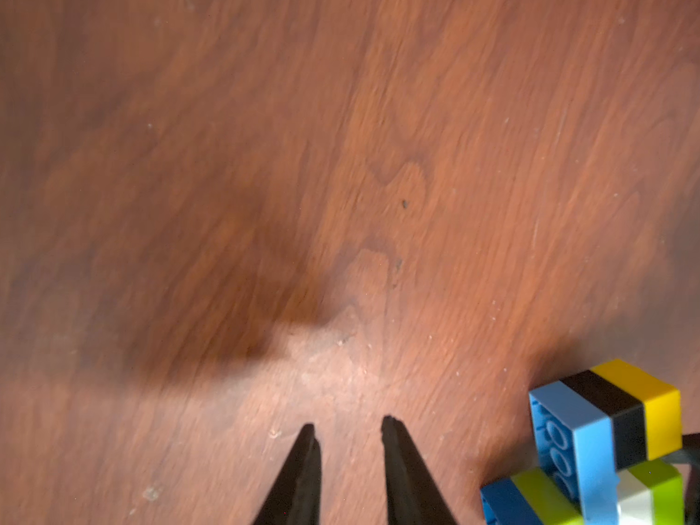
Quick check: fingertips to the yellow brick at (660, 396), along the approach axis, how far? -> 4.0cm
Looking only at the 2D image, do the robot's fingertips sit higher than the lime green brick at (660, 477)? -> yes
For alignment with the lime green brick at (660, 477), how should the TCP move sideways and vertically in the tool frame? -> 14.8cm to the right, then 7.3cm down
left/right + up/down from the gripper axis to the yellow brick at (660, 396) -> 14.4cm to the right, then 3.6cm down
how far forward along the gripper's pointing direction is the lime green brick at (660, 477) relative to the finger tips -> 2.6cm
